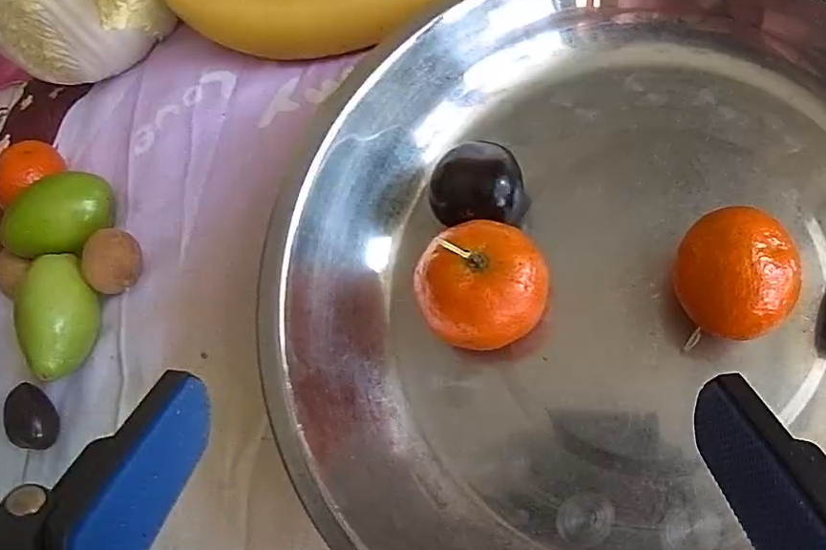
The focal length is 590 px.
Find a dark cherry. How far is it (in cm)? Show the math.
Position in the image: (476, 182)
Edges: (429, 185), (523, 182)
Apparent size = √((523 - 429)² + (185 - 182)²) = 94 px
True size ≈ 2.9 cm
Distance from the camera = focal length · true size / apparent size = 590 · 2.9 / 94 = 18.2 cm
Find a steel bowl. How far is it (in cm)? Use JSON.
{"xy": [529, 506], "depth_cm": 15.1}
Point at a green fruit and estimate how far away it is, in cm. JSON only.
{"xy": [62, 208], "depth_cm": 20.5}
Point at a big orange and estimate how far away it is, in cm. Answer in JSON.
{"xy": [735, 261], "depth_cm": 13.9}
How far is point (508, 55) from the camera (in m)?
0.206
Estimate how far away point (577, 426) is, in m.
0.158
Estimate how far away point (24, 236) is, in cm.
20.1
